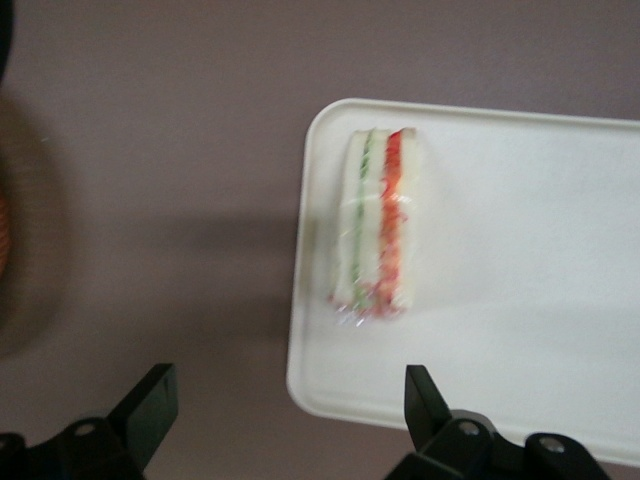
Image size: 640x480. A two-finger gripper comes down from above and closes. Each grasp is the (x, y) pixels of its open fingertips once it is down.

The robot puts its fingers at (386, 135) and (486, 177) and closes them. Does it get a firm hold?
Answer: No

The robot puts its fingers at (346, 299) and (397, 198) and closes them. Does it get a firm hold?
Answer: No

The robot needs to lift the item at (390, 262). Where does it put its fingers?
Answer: [[327, 217], [425, 223]]

